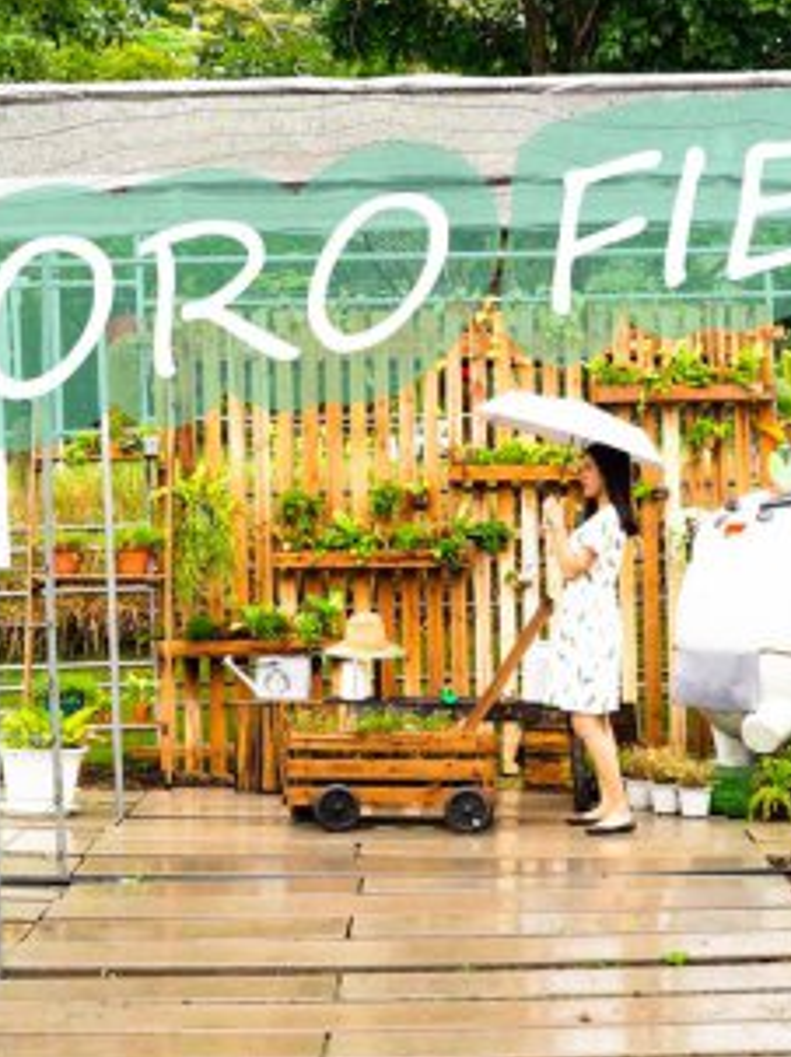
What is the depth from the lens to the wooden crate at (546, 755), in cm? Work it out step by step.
Opposite edges: (546, 727), (547, 791)
Real size across the view ≈ 25.9 cm
Size in the image = √((547 - 546)² + (791 - 727)²) = 64 px
Focal length ≈ 2550 px
Depth = focal length · real size / size in the image = 2550 · 25.9 / 64 = 1032.0 cm
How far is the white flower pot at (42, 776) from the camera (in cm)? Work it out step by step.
Opposite edges: (0, 753), (86, 753)
Real size across the view ≈ 33.1 cm
Size in the image = 86 - 0 = 86 px
Depth = focal length · real size / size in the image = 2550 · 33.1 / 86 = 981.5 cm
